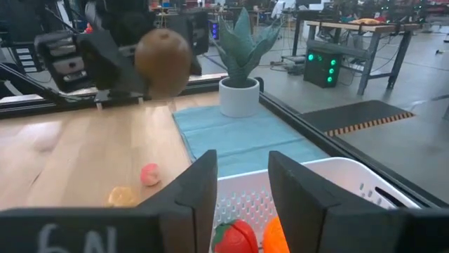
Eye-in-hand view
Operator: Assuming identical actual sizes, which would cover more pixels: the round brown fruit near (163, 62) or the teal potted plant near (240, 70)?
A. the round brown fruit
B. the teal potted plant
Robot: A
Operator: Say someone nudges the white tupperware near (345, 173) straight toward the middle of the picture. Would it slide left or right?
A. right
B. left
Robot: B
Operator: Where would you grab the white tupperware near (345, 173), its left or right side, to pull it in toward the middle of the image?
A. right
B. left
Robot: B
Operator: Wiping the photo from its right edge toward its left edge, which gets reached sooner, the round brown fruit near (163, 62) or the teal potted plant near (240, 70)?
A. the round brown fruit
B. the teal potted plant
Robot: B
Operator: If I stand where the camera is, which way do I move my hand to go from the teal potted plant near (240, 70) to the round brown fruit near (163, 62), right or left?
A. right
B. left
Robot: B
